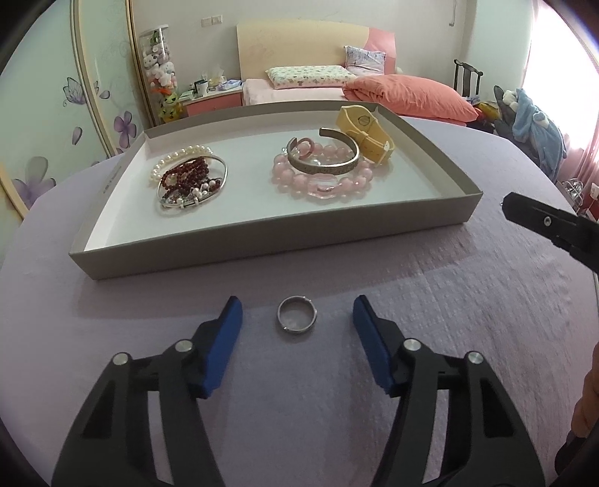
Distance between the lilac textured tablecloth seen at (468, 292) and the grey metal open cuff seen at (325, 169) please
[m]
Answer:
about 0.147 m
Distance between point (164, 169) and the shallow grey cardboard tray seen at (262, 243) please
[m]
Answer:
about 0.171 m
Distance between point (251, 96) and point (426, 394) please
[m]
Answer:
about 1.647 m
